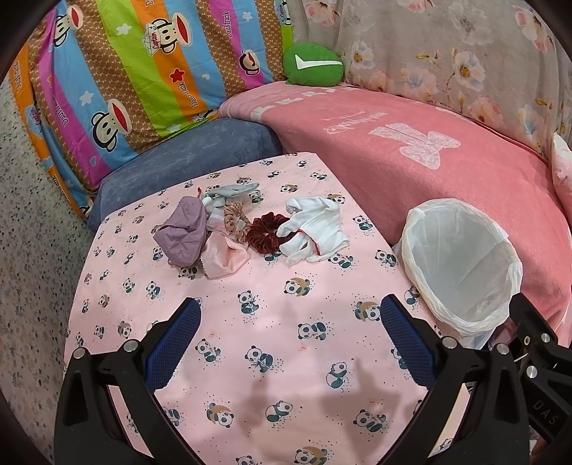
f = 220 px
dist the surface at (221, 360) to the surface at (178, 207)? Answer: 22.4 cm
How far away from the viewer does the surface at (397, 395) sit? Answer: 17.9 cm
Determine whether the surface at (178, 207) is positioned farther from the camera than the surface at (221, 360). Answer: Yes
